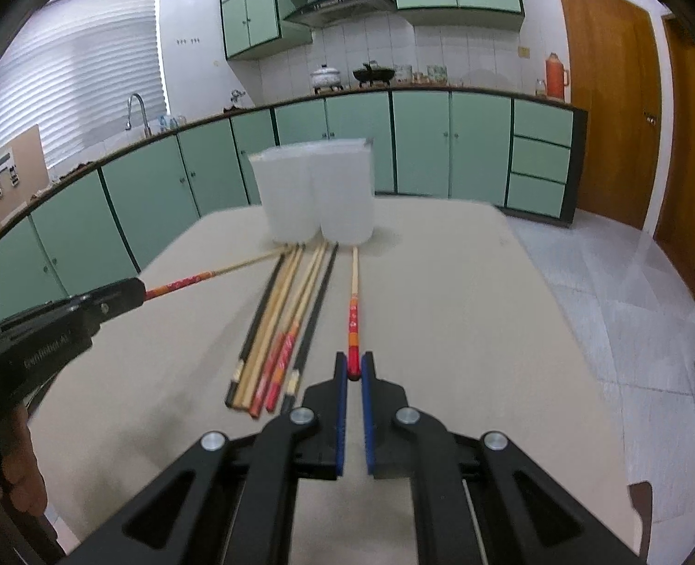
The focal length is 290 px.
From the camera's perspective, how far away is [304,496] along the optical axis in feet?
0.420

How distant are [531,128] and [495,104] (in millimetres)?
236

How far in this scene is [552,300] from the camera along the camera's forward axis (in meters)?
0.229

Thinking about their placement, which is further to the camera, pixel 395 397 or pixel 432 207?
pixel 432 207

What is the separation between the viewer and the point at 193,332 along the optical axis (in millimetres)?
254

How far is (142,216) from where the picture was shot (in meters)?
1.175

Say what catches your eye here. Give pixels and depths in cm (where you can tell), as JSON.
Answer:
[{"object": "matching red-tipped chopstick", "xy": [354, 295]}, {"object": "beige worktop", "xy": [467, 336], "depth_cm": 21.3}]

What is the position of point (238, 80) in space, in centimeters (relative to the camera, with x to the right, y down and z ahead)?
(-99.6, -183.4, 195.9)

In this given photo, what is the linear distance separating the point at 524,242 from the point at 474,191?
47.5cm

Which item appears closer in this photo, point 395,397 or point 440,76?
point 395,397

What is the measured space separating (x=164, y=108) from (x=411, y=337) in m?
2.311

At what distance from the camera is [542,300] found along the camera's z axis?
0.233m

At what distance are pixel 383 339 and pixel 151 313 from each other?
10.98 inches

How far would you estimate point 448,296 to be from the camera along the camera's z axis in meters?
0.256

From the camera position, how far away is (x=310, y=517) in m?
0.117

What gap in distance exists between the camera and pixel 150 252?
1.268 metres

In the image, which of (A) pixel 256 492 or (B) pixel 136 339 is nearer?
(A) pixel 256 492

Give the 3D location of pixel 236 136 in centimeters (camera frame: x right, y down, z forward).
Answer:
(-73.7, -97.5, 161.3)
